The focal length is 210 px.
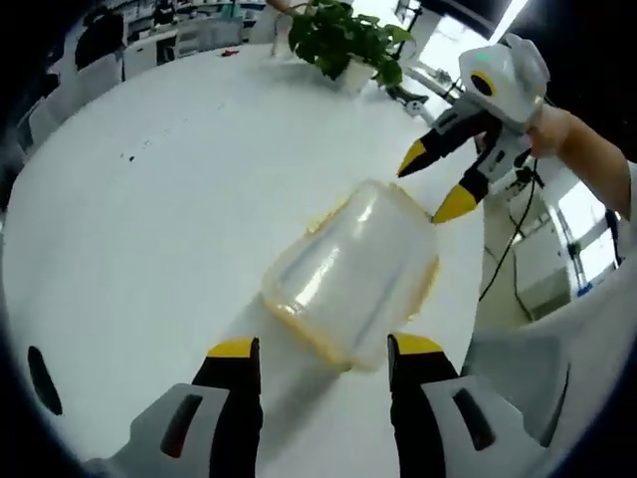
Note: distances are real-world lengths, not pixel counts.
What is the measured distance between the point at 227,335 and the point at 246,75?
0.62 meters

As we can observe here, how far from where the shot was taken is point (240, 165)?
0.863 ft

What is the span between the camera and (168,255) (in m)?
0.18

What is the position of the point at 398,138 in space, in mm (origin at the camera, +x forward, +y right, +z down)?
(449, 182, -245)

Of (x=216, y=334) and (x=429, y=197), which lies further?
(x=429, y=197)

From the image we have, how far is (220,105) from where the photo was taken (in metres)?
0.33

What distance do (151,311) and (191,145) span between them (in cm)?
24.3

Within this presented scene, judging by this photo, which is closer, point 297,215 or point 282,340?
point 282,340

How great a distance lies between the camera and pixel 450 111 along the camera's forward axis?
16.8 cm

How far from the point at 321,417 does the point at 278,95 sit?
0.57 meters

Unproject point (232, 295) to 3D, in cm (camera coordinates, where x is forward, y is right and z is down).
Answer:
(18.5, -8.8, 5.3)

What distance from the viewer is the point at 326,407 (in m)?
0.16

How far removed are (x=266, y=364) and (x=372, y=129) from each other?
478 millimetres

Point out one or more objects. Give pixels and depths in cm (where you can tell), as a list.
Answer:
- potted plant [343, 35]
- white table [149, 219]: 18.6 cm
- clear plastic food container [348, 274]

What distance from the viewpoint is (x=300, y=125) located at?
0.35 meters

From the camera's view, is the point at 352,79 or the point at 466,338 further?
the point at 352,79

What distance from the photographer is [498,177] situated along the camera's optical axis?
0.433ft

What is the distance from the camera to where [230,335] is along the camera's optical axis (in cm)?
16.7
